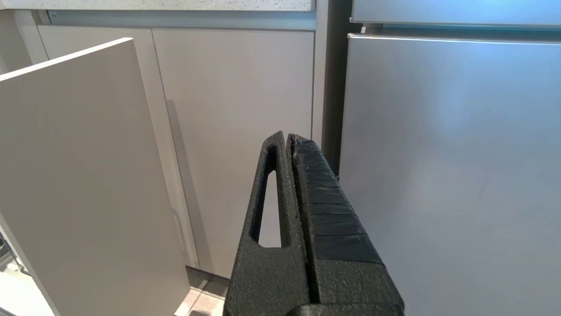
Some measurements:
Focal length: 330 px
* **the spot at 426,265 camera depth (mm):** 571
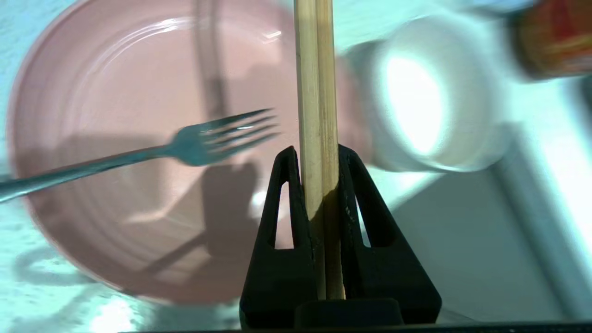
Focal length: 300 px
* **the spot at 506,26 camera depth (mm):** 335
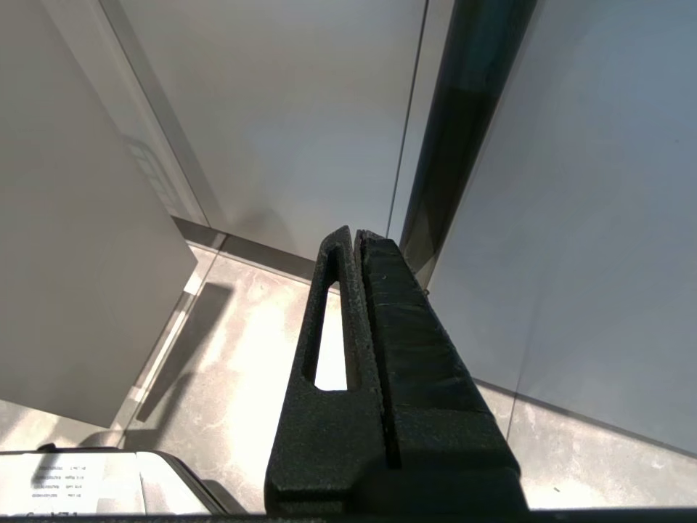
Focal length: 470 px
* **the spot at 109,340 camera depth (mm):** 624
